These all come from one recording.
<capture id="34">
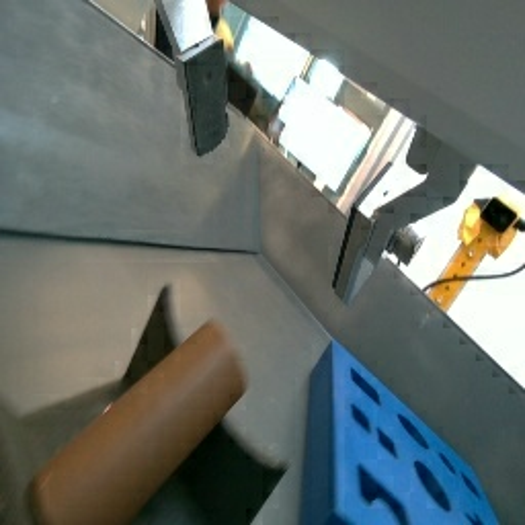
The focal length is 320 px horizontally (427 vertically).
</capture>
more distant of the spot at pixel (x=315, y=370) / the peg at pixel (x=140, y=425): The spot at pixel (x=315, y=370)
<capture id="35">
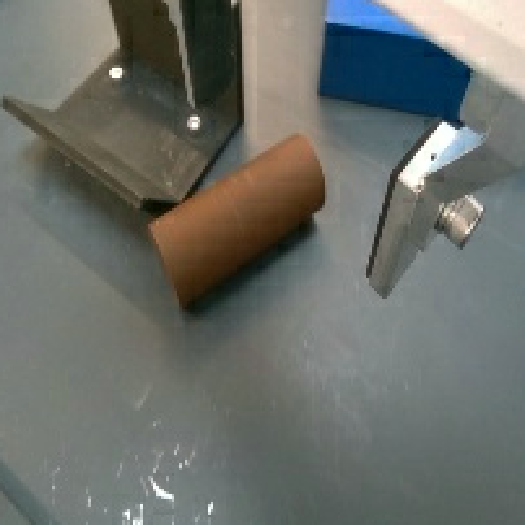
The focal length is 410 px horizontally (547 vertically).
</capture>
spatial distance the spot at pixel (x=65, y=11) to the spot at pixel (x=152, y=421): 29.7 centimetres
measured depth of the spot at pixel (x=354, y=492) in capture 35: 20.1 centimetres
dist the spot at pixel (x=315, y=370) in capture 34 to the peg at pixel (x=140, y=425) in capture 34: 32.0 centimetres
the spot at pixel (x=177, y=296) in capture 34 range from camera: 37.2 centimetres
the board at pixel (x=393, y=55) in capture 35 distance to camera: 28.0 centimetres
